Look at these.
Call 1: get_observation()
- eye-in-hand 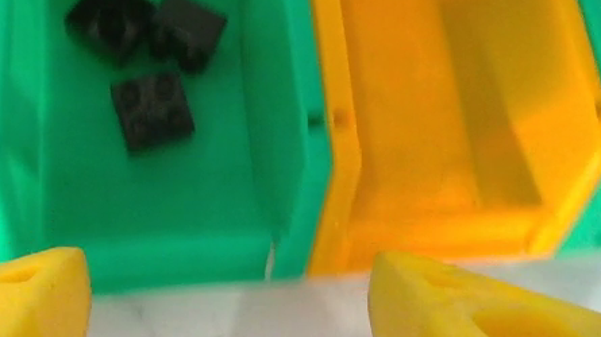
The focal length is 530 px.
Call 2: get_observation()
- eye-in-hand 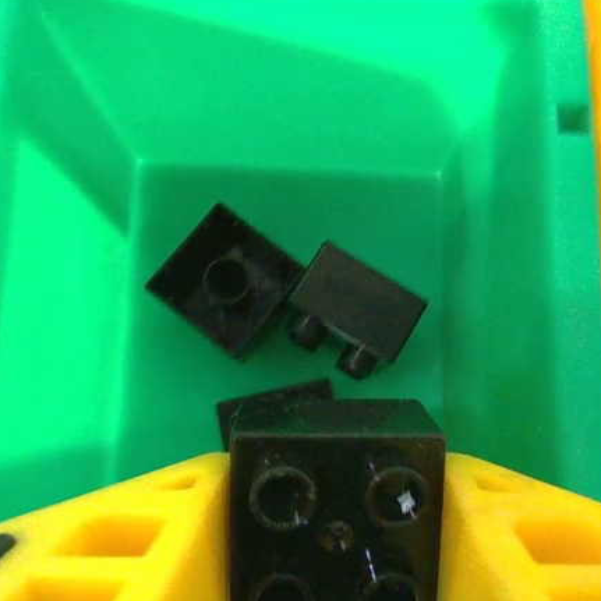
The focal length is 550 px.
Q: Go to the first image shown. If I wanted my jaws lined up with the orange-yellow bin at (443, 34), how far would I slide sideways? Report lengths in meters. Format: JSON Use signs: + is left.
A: {"left_m": -0.12}
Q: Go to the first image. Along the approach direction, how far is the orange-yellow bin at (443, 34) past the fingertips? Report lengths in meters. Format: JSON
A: {"value_m": 0.22}
